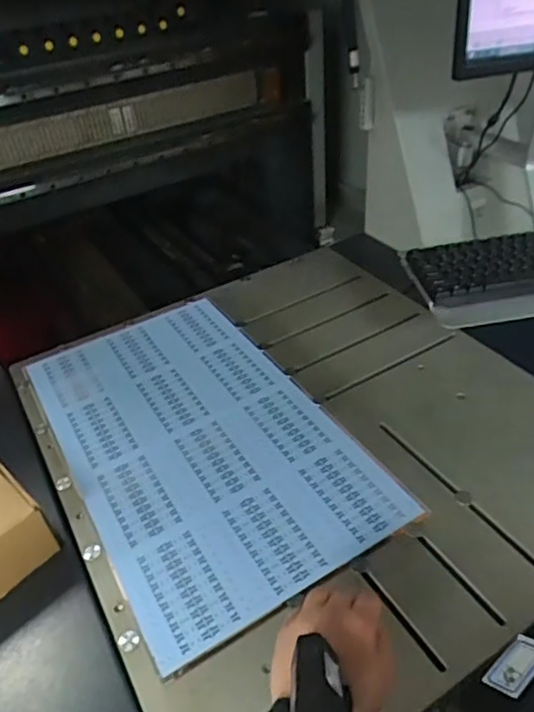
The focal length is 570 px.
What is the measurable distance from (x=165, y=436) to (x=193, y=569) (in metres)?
0.214

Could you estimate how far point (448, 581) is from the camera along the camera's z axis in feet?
1.966

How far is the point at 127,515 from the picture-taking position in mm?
699

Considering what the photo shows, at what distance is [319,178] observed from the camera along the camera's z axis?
1537 mm

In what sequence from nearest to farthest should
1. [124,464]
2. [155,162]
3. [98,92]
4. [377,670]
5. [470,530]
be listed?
[377,670], [470,530], [124,464], [98,92], [155,162]

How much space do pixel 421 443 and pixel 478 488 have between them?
9.3 centimetres

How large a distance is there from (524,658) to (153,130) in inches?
51.04

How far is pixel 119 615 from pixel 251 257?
105.8 centimetres

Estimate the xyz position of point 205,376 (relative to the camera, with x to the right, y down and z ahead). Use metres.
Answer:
(-0.096, 0.032, 0.889)

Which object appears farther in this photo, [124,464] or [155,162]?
[155,162]

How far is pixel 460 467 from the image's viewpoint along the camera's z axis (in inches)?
27.98

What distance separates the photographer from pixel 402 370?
2.839ft

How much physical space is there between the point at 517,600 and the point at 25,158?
1.152 meters

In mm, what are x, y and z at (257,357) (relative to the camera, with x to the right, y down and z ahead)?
(-16, 2, 919)

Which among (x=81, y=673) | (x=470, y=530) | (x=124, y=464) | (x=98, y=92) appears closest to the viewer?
(x=81, y=673)

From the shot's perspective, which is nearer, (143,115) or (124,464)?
(124,464)

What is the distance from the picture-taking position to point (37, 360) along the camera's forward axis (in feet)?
3.141

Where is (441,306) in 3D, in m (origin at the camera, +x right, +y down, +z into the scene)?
(0.244, -0.069, 0.797)

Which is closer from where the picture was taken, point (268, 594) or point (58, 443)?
point (268, 594)

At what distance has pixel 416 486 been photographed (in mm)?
698

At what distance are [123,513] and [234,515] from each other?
0.455ft

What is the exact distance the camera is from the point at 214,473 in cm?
74.1

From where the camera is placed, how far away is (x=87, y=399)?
34.47 inches
